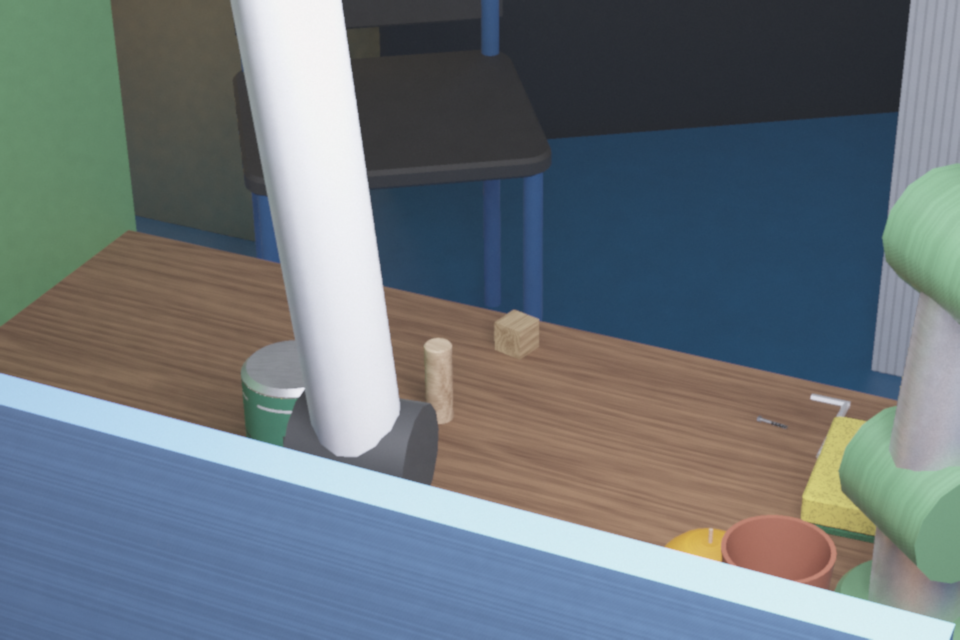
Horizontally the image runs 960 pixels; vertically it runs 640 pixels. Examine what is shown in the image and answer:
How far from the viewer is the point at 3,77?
1.568 meters

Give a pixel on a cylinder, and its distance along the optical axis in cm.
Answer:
[439, 378], 147.4 cm

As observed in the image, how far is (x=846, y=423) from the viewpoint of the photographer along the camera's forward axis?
4.722ft

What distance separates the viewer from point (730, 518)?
1386 mm

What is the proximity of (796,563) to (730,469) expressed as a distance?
24.2 cm

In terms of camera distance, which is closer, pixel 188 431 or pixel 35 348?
pixel 188 431

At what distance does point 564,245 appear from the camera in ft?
11.440

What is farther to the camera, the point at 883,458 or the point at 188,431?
the point at 883,458

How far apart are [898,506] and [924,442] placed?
0.142 ft

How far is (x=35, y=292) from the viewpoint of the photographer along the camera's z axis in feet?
5.477

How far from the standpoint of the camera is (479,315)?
1640 mm

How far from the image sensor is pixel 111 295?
1677 mm

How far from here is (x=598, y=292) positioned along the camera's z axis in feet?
10.949

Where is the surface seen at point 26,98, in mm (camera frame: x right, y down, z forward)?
(-376, -183, 1601)

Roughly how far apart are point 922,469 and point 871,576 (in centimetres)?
10.4

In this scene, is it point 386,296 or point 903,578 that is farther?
point 386,296

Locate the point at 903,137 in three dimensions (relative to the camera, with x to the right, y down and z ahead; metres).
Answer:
(0.633, -0.273, 2.891)

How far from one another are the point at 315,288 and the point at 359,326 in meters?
0.037
